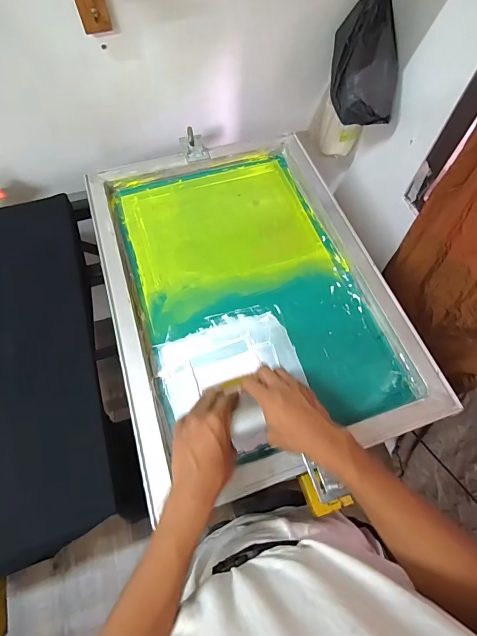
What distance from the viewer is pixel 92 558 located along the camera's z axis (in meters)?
1.220

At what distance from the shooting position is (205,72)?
2.604 feet

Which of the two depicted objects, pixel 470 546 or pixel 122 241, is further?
pixel 122 241

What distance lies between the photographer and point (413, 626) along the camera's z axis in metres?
0.248

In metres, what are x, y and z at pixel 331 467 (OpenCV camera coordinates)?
(0.103, 0.164, 0.408)

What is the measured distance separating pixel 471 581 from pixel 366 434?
21.7 centimetres

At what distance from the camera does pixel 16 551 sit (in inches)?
20.71

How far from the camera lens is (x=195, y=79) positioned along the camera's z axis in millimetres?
796

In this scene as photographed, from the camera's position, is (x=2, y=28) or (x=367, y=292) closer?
(x=367, y=292)

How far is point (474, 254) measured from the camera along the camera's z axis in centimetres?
72.3

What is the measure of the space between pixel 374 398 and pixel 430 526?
23.1 cm

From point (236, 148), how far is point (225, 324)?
41.1 centimetres

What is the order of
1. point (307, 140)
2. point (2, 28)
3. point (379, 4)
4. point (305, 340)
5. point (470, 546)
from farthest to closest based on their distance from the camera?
point (307, 140)
point (2, 28)
point (379, 4)
point (305, 340)
point (470, 546)

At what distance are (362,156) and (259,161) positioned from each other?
1.172ft

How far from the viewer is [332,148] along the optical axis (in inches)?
38.70

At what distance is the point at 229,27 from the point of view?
0.738m

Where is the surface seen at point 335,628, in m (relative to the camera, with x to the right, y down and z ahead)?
(0.067, 0.212, 0.256)

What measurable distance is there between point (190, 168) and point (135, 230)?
0.627 feet

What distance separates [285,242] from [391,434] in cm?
38.3

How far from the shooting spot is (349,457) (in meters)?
0.404

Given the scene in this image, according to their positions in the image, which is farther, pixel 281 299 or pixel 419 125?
pixel 419 125

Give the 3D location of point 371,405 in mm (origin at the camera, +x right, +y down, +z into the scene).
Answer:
(207, 136, 572)

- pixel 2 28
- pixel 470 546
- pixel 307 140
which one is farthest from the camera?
pixel 307 140
